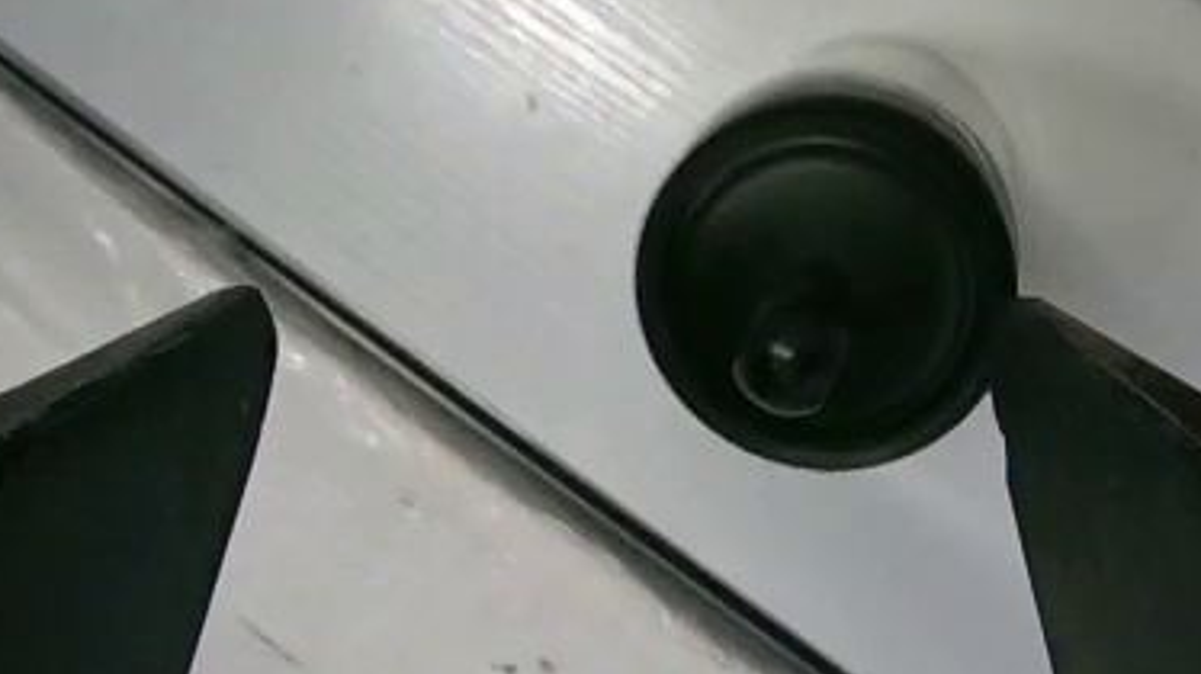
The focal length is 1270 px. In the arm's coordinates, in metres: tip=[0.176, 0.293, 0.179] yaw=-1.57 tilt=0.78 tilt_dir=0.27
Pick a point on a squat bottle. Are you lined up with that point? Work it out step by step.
Squat bottle: pixel (830, 274)
Spot straight below the gripper: (719, 245)
Error right in the image ≈ 0.017 m
Error up in the image ≈ -0.003 m
Image right, in the arm's axes = (cos(yaw), sin(yaw)) = (cos(-1.57), sin(-1.57)) = (0.001, -1.000)
Image up, in the arm's axes = (-sin(yaw), cos(yaw)) = (1.000, 0.001)
Move = error right × image right + error up × image up = 0.017 × (0.001, -1.000) + (-0.003) × (1.000, 0.001) = (-0.003, -0.017) m
Target = tip + move = (0.176, 0.293) + (-0.003, -0.017) = (0.173, 0.276) m
Length of the move = √((-0.003)² + (-0.017)²) = 0.017 m
Lined up (within 0.02 m)? 0.017 < 0.02, so yes
